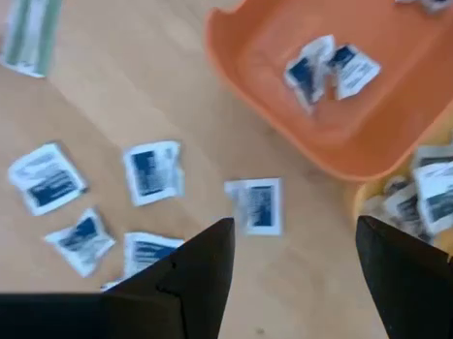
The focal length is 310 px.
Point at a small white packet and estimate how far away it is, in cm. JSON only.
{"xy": [44, 174], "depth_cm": 25.4}
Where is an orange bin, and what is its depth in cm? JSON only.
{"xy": [361, 134], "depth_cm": 25.3}
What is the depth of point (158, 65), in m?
0.249
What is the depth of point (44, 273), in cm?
26.7
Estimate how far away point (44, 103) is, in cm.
24.8
